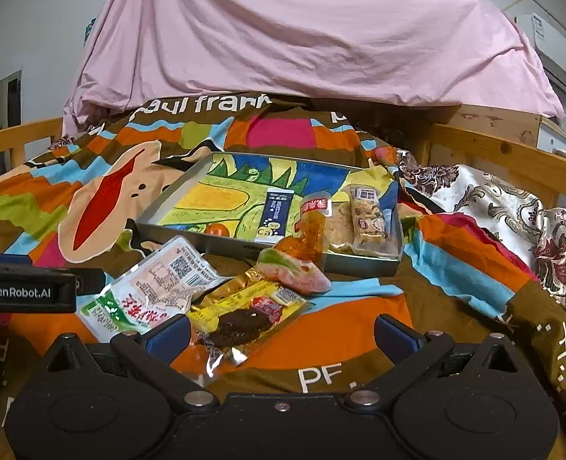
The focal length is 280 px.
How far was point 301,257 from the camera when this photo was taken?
0.273 m

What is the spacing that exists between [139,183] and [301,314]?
0.374 meters

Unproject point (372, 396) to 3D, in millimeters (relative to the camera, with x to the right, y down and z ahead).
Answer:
(20, 37, 54)

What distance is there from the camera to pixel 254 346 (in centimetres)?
19.2

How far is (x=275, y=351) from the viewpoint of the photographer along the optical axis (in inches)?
7.74

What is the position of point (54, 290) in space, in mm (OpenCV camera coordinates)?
(-126, 31, 115)

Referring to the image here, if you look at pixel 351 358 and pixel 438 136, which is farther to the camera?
pixel 438 136

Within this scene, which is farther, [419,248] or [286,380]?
[419,248]

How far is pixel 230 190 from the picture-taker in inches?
19.12

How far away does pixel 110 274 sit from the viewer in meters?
0.273

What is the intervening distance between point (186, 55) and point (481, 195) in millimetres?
841

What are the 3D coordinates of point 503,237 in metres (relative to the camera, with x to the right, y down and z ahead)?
(0.266, 0.004, 0.268)

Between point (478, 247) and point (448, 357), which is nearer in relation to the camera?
point (448, 357)

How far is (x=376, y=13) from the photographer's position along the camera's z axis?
1.795 ft

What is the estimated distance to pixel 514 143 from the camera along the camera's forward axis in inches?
14.34

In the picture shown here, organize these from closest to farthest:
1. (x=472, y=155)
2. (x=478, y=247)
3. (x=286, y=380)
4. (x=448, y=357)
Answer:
(x=448, y=357) → (x=286, y=380) → (x=478, y=247) → (x=472, y=155)

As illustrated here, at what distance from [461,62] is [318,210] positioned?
628 mm

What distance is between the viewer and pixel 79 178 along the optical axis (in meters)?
0.424

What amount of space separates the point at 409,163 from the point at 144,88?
2.595 feet

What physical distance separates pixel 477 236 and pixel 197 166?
1.518 ft

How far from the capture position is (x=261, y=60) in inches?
26.23

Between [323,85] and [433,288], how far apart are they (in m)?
0.571

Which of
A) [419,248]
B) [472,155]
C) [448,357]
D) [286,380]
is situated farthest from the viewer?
[472,155]
